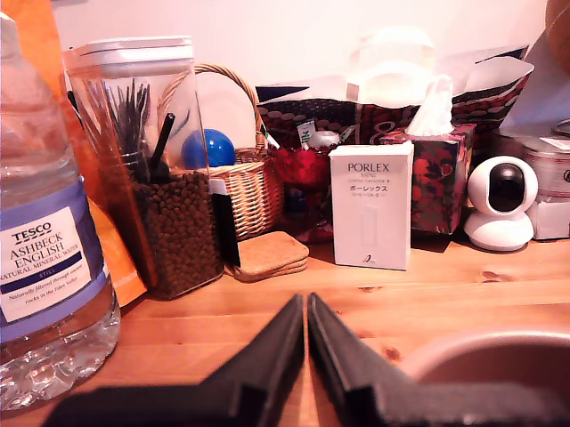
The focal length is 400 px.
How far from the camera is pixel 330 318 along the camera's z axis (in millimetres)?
111

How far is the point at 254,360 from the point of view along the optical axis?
0.291 ft

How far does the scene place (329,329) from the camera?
10.3 centimetres

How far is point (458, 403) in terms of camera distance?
0.176ft

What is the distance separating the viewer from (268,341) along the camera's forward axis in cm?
9.8

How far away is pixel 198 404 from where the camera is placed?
0.055m

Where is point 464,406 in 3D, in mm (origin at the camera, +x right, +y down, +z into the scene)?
(23, 25, 53)

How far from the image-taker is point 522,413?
0.168 ft

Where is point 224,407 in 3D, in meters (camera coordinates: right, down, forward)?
(-0.008, 0.026, 0.054)

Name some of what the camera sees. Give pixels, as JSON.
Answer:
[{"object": "wooden table", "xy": [462, 285]}]

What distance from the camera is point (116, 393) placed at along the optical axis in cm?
5.8
